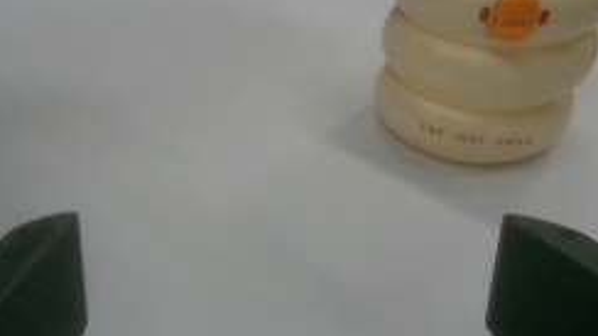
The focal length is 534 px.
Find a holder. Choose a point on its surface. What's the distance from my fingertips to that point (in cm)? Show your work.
Where the fingertips would meet: at (278, 244), depth ≈ 11.2 cm
Holder: at (503, 38), depth ≈ 22.4 cm
Forward = object depth - fingertip depth = 22.4 - 11.2 = 11.2 cm
Right of the fingertips ≈ 10.5 cm
Down from the fingertips ≈ -7.9 cm
Straight-line distance = sqrt(forward^2 + right^2 + down^2) = sqrt(11.2^2 + 10.5^2 + (-7.9)^2) = 17.3 cm
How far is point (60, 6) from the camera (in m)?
0.472
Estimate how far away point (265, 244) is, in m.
0.244
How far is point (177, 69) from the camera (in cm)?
37.4
